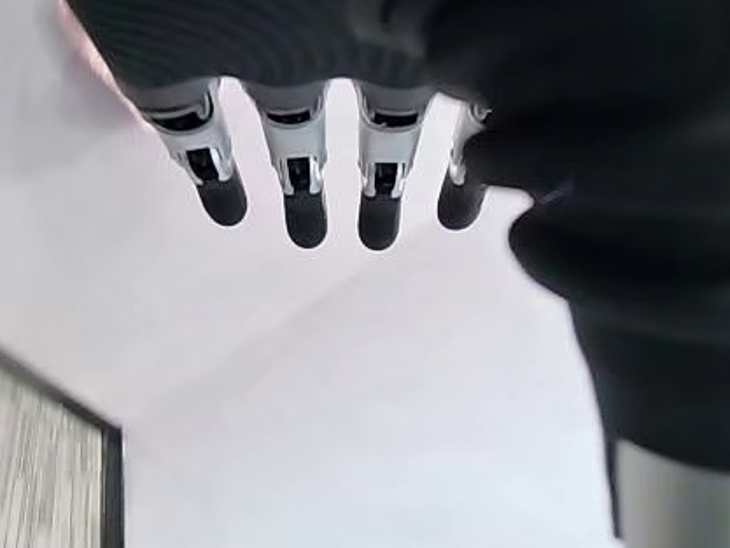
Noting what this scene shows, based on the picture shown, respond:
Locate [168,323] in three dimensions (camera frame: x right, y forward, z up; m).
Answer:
(-0.425, 1.174, -0.107)

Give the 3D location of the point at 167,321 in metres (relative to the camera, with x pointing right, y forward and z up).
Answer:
(-0.427, 1.171, -0.103)

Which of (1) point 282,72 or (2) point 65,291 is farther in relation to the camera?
(2) point 65,291

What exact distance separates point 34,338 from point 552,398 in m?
0.939

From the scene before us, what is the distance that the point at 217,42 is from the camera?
0.086m

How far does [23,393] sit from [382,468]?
1.991 ft

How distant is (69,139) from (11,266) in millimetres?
276

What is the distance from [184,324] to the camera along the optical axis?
3.899 feet

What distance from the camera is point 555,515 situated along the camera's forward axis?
70.6cm

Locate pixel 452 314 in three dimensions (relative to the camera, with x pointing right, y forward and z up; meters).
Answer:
(0.159, 0.994, -0.074)

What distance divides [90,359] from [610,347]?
1.257m

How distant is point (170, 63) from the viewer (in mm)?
92

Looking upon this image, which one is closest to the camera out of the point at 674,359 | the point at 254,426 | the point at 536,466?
the point at 674,359

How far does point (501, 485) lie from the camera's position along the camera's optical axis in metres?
0.755

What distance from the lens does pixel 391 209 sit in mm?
178

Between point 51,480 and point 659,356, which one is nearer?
point 659,356

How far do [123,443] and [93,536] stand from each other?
25.1cm

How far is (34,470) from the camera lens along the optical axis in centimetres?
81.6

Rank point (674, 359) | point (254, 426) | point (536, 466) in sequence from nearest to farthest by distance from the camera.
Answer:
point (674, 359) < point (536, 466) < point (254, 426)

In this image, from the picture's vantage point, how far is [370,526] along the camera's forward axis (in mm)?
783

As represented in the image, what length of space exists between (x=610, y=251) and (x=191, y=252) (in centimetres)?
108.8

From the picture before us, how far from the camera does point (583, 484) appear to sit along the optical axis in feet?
2.362
